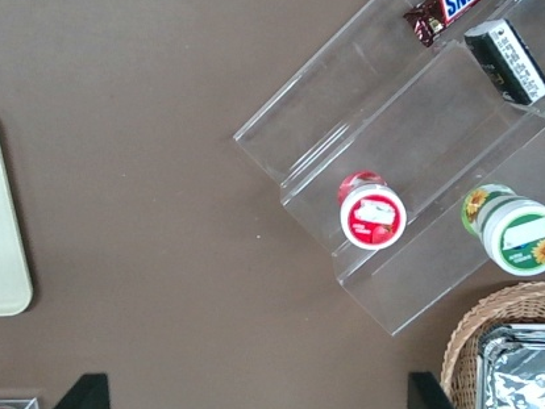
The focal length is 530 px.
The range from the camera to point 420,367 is 0.654 metres.
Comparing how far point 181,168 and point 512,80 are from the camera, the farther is point 181,168.
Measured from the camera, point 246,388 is 0.680 metres away.
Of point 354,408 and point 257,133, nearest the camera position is point 257,133.
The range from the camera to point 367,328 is 0.647 metres.
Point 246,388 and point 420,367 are 0.223 metres apart.
